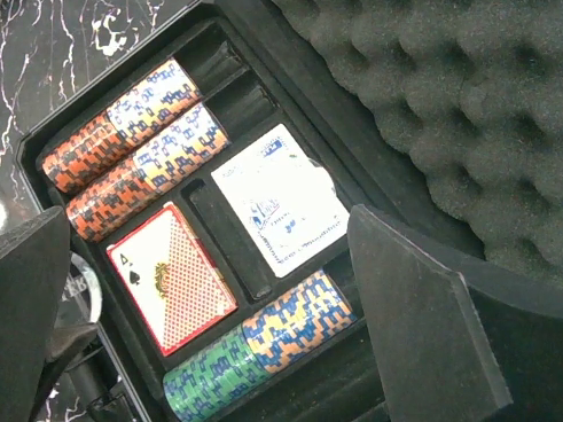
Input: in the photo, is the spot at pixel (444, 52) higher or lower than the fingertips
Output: In the photo, the spot at pixel (444, 52) appears higher than the fingertips.
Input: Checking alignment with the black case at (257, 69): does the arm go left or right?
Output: Right, no doubt.
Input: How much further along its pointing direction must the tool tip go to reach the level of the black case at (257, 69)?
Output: 7.8 inches.
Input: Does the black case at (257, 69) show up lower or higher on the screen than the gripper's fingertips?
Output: The black case at (257, 69) is higher in the image.
